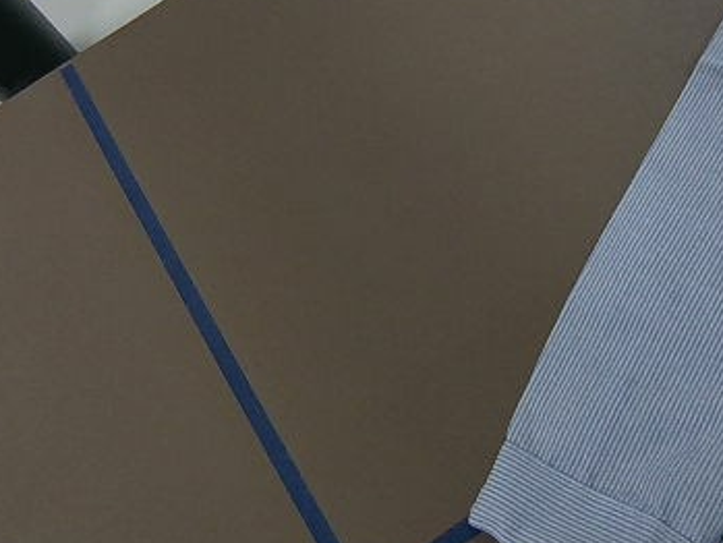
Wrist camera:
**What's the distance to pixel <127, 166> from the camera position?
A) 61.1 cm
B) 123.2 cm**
A

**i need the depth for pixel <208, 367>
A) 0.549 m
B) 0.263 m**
A

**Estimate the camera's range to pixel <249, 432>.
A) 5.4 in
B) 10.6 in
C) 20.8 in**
C

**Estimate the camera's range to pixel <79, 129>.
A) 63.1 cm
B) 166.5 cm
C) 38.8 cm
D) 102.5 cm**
A

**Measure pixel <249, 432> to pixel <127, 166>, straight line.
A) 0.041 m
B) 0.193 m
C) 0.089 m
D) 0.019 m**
B

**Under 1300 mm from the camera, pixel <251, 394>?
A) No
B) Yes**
B

